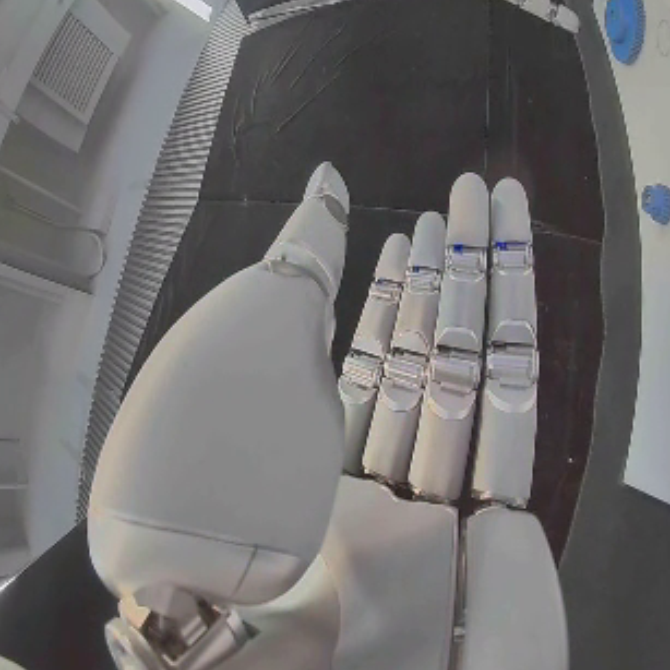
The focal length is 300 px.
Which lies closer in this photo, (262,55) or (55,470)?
(262,55)

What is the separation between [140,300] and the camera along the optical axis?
1130mm

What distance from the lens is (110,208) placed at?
4.462 feet

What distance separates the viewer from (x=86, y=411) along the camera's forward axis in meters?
1.205

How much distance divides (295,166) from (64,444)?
5.893ft

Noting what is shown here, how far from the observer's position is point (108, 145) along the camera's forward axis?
4.664 ft

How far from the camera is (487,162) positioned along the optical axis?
654mm

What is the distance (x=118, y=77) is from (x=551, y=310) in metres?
2.653

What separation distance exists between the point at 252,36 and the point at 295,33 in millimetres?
304

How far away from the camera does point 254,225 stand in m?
0.914

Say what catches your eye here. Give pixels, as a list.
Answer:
- empty palm (398, 585)

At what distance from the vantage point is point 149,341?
1.043 m

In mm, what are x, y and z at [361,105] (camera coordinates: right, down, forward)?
(95, -576, 816)

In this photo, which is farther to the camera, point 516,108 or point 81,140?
point 81,140

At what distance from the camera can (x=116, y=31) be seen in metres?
1.283

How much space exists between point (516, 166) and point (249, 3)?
51.54 inches

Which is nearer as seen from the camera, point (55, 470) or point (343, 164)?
point (343, 164)

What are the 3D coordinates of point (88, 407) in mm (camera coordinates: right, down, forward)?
(-1290, 339, 1200)
